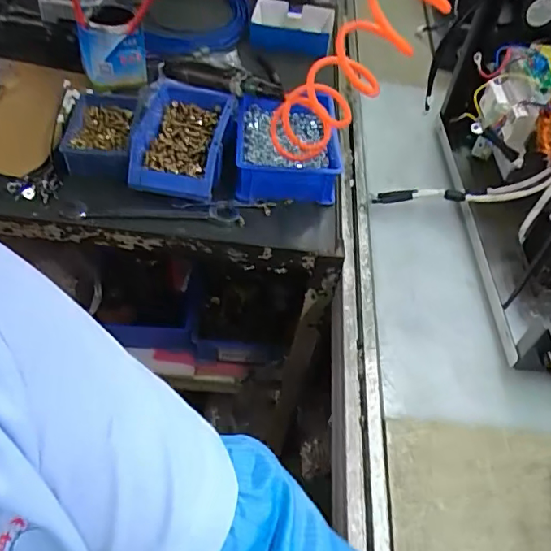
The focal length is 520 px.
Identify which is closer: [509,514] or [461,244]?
[509,514]

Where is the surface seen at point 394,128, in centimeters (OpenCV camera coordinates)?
(20.2, -24.9, 87.5)

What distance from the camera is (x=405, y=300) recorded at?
65.6 cm

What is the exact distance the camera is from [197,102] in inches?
31.30

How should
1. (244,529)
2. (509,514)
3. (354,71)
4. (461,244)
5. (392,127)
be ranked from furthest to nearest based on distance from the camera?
1. (392,127)
2. (461,244)
3. (354,71)
4. (509,514)
5. (244,529)

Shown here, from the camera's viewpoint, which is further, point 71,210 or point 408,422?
point 71,210

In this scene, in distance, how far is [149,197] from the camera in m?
0.701

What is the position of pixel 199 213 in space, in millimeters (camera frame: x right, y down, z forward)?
(-105, -86, 712)

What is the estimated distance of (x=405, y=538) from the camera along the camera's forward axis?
48.3 cm

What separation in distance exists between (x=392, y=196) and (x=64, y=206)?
0.461m

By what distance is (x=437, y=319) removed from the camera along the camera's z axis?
64.4 centimetres

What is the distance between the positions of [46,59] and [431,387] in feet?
2.679

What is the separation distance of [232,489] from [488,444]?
14.55 inches

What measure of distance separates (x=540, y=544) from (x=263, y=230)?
47.0cm

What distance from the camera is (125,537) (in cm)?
24.6

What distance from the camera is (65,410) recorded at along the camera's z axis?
8.43 inches

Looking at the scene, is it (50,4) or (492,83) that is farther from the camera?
(50,4)

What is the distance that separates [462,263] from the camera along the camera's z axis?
2.325 ft

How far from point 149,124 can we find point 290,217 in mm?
269

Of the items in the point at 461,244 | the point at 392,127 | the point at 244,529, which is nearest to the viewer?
the point at 244,529

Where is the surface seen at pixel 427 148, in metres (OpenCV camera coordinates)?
(0.260, -0.218, 0.886)

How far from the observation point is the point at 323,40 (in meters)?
1.040

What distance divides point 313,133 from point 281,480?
66.1cm
